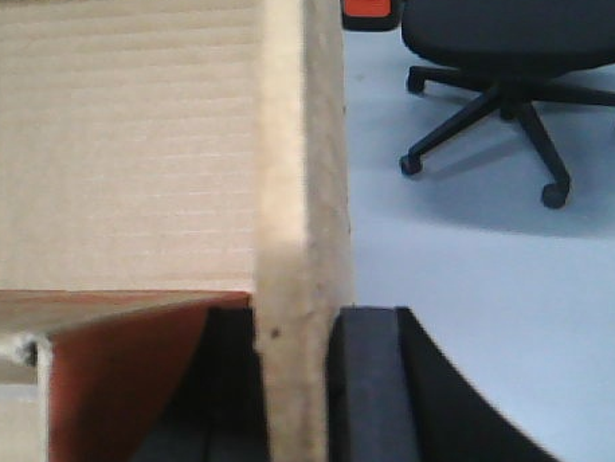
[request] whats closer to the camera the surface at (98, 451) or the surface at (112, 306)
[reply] The surface at (98, 451).
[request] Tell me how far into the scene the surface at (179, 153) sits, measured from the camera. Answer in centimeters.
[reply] 28.7 cm.
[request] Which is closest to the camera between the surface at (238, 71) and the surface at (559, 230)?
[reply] The surface at (238, 71).
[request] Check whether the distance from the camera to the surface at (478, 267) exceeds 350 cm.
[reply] No.
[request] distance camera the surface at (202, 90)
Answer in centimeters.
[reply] 28.9 cm.
